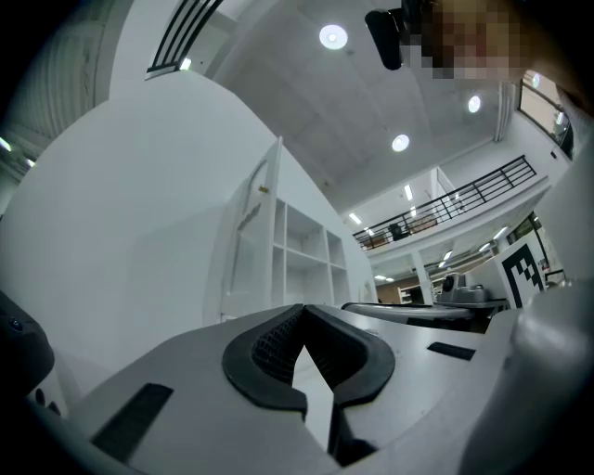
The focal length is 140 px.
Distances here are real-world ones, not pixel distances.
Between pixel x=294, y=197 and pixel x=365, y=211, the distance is 427 cm.
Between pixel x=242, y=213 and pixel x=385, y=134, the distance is 472 cm.
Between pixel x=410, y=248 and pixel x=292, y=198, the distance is 360 cm.
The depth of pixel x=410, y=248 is 318 cm.
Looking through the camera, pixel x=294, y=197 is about 141 cm away.
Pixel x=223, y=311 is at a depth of 39 cm.
